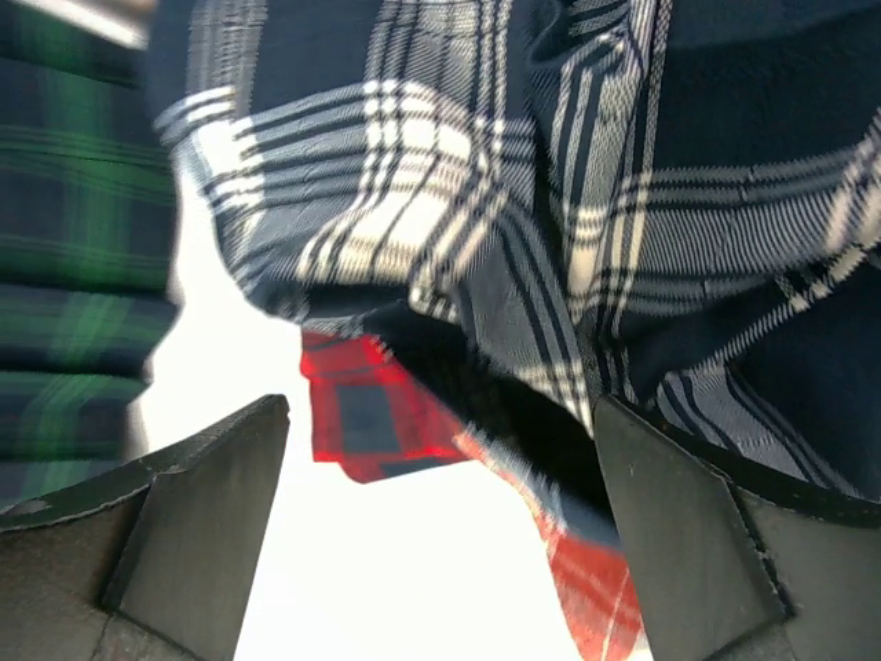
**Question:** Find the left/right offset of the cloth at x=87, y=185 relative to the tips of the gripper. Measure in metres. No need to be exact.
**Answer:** left by 0.25

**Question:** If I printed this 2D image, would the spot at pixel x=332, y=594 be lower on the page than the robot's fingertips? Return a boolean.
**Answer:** true

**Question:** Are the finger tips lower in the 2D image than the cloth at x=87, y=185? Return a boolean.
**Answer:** true

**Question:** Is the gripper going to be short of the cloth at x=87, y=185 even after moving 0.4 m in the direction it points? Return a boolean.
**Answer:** false

